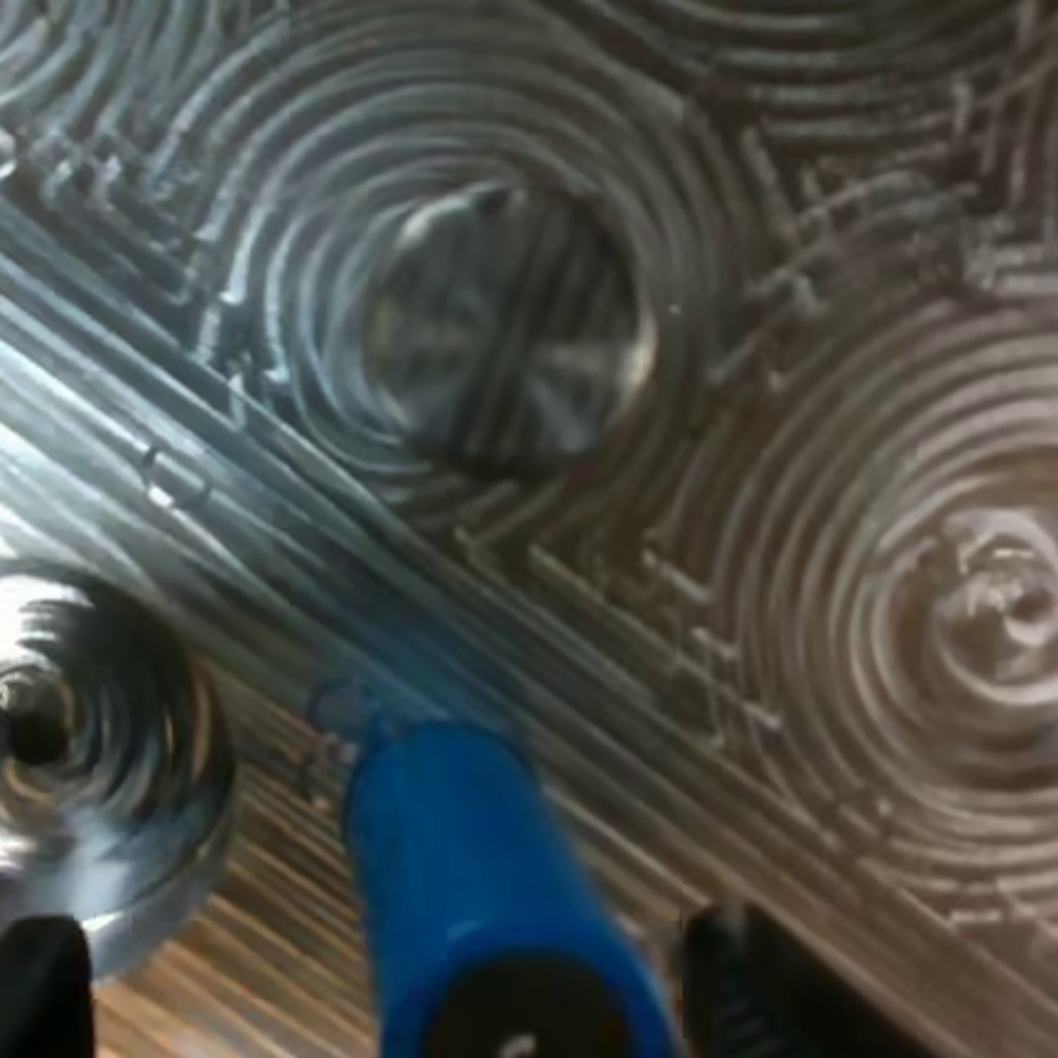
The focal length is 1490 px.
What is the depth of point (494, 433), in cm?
13.4
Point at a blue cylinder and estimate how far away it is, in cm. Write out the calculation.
Pixel: (521, 1010)
Edge pixels: (372, 961), (615, 924)
Size in the image = √((615 - 372)² + (961 - 924)²) = 246 px
True size ≈ 1.6 cm
Depth = focal length × true size / size in the image = 1490 × 1.6 / 246 = 9.7 cm
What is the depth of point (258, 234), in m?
0.13
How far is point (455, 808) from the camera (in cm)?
11.7
